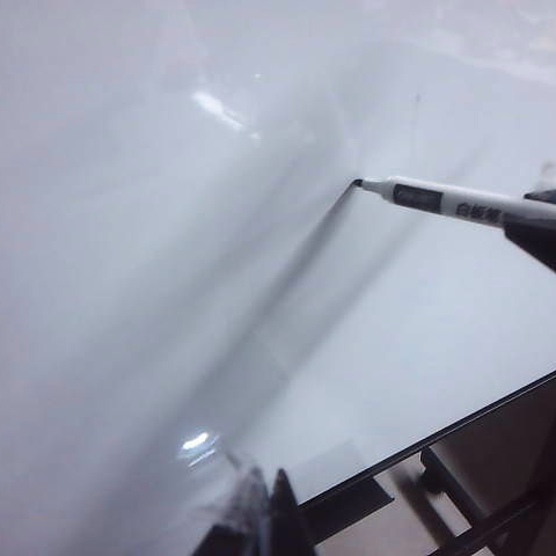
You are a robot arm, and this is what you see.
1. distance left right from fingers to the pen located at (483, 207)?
right by 8.5 cm
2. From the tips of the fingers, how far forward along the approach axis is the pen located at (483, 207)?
approx. 16.5 cm
